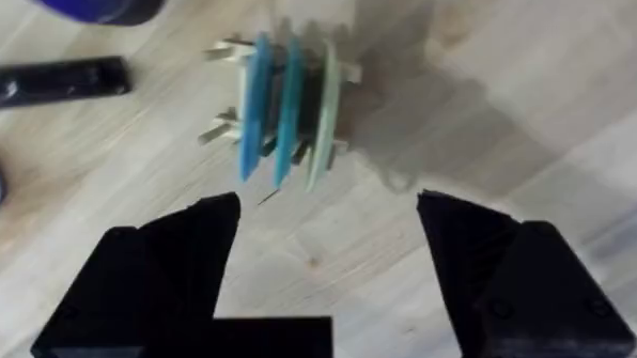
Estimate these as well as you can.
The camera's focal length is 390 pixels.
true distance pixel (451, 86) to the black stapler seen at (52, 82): 34.6 centimeters
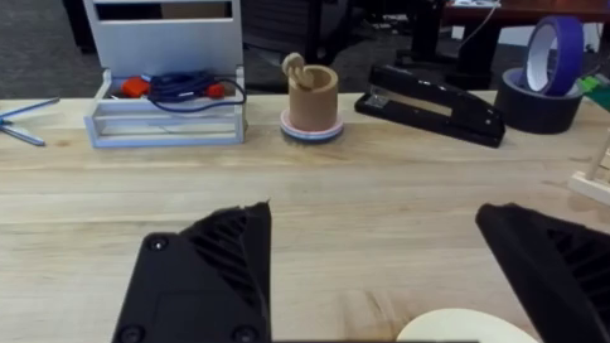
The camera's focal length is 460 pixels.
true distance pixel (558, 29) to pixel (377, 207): 29.7 centimeters
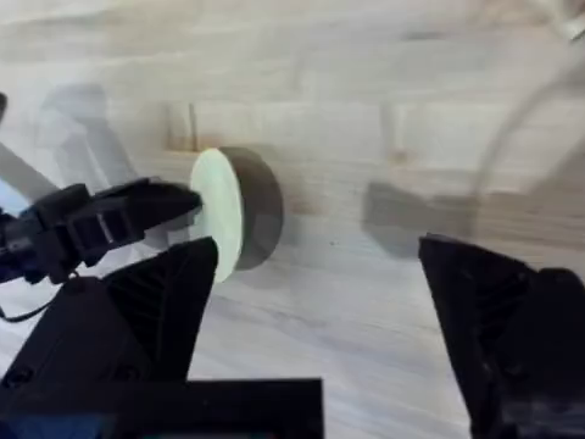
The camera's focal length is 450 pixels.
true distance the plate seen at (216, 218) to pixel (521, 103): 25.4 centimeters
